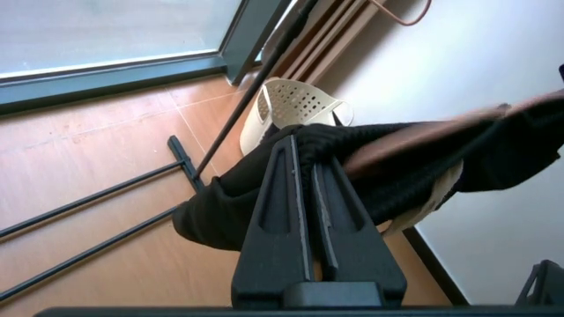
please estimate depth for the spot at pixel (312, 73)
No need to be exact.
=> The distance between the lens and the spot at pixel (312, 73) is 150 centimeters.
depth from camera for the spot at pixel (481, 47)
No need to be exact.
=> The scene depth at the spot at pixel (481, 47) is 115 centimeters.
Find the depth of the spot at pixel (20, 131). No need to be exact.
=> Looking through the camera, the spot at pixel (20, 131) is about 94 centimeters away.
